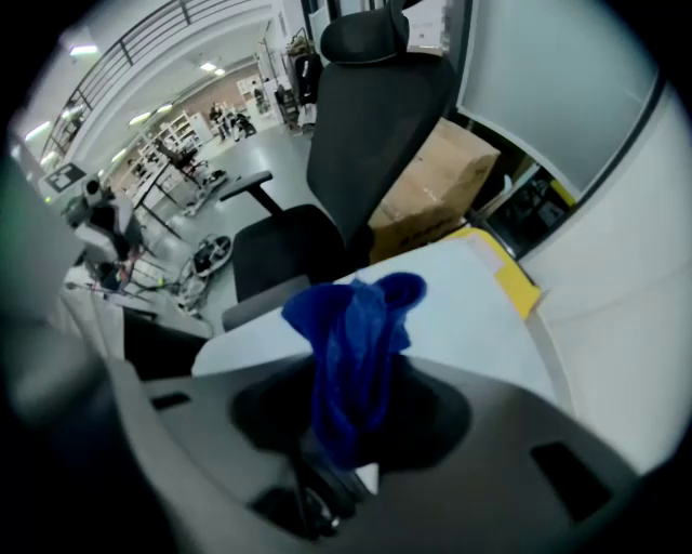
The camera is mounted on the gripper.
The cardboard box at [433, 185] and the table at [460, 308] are 66.4cm apart.
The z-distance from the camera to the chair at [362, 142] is 28.5cm.
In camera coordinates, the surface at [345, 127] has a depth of 31.9cm.
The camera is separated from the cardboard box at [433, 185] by 65.9cm.
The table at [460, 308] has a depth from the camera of 22.6cm.
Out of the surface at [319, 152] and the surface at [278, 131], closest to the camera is the surface at [319, 152].
